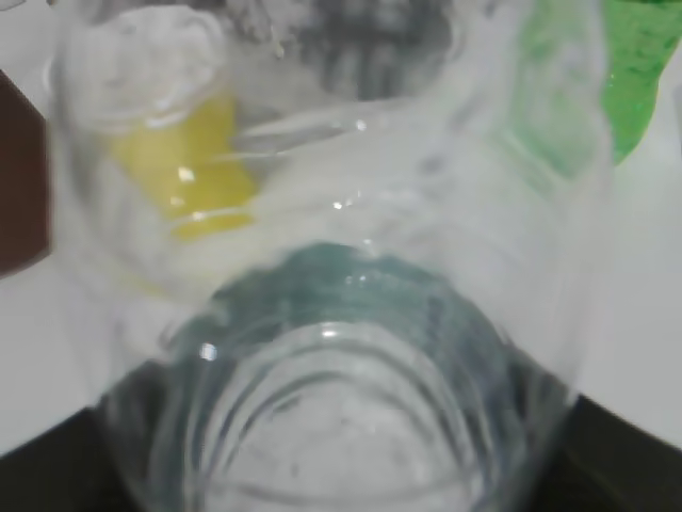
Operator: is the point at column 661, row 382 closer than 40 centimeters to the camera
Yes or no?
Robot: yes
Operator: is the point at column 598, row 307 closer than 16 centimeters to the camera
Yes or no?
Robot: no
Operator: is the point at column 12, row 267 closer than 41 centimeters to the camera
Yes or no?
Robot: yes
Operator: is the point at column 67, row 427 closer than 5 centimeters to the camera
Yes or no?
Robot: no
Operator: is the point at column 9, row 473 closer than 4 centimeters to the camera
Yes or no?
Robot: no
